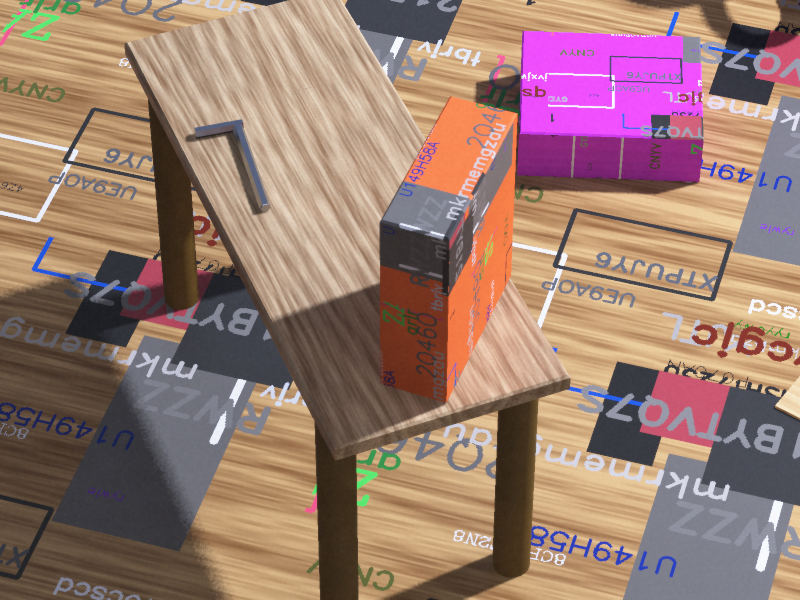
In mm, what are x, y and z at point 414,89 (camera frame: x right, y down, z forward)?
(7, -98, 1341)

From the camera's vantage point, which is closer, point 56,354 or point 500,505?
point 500,505

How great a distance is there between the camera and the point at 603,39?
1324 millimetres

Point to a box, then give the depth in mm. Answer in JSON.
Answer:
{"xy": [447, 248], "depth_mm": 974}

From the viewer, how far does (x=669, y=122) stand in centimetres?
128.5

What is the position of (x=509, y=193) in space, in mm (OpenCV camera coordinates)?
(39, -38, 1036)

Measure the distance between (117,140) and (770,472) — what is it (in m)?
0.343

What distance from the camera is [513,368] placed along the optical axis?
1.042 meters

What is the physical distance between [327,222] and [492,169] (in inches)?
4.37

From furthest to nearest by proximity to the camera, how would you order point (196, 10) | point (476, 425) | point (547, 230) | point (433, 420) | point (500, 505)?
point (196, 10)
point (547, 230)
point (476, 425)
point (500, 505)
point (433, 420)

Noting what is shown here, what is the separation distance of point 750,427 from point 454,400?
8.16 inches

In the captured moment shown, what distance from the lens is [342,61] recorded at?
1.158 metres

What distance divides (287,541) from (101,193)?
0.219m

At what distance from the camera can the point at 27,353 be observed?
1.224m

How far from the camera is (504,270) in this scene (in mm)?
1061

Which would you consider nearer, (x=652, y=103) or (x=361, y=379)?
(x=361, y=379)

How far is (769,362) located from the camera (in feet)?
4.006

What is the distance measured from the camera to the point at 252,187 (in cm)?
110.5
